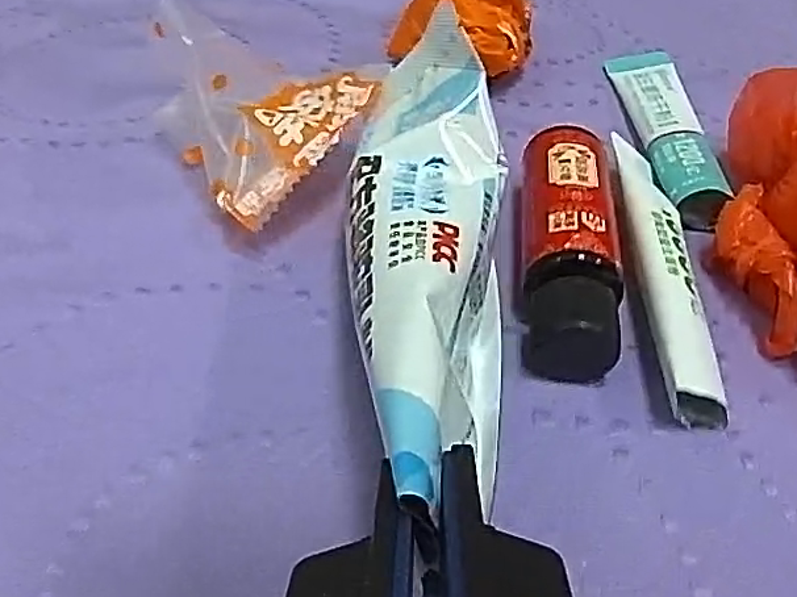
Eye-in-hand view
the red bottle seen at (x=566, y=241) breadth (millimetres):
23
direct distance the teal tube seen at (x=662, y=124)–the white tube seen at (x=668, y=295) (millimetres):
82
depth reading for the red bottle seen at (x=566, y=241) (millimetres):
180
